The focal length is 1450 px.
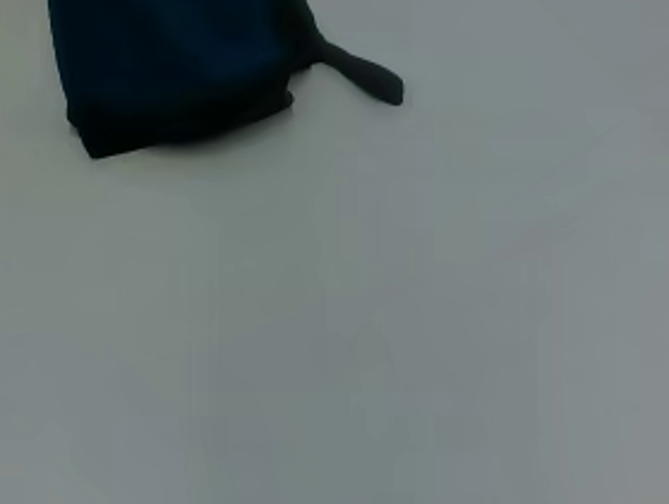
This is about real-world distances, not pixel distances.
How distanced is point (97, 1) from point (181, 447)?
0.678 ft

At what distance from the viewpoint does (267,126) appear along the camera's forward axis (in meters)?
0.592

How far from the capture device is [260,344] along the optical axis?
0.538 meters

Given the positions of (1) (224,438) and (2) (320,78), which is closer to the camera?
(1) (224,438)

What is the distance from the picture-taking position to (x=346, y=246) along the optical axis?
564 millimetres

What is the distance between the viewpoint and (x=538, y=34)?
627 mm

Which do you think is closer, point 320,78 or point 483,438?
point 483,438

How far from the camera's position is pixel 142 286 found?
1.796 feet

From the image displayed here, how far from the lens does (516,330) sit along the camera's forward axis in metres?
0.549

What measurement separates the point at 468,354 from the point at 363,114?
116 mm

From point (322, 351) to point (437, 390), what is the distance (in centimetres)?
4.3

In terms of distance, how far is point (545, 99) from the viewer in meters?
0.609

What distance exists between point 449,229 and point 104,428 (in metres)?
0.156

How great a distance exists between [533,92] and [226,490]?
0.216 meters

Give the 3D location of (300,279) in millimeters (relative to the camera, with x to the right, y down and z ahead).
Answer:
(-13, 10, 554)

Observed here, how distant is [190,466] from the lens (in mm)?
509

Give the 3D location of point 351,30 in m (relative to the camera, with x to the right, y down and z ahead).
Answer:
(0.007, -0.094, 0.623)

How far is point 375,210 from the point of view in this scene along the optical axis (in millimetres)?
574

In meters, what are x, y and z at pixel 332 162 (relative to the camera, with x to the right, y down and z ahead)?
(-0.001, -0.036, 0.585)

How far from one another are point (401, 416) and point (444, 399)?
17 millimetres
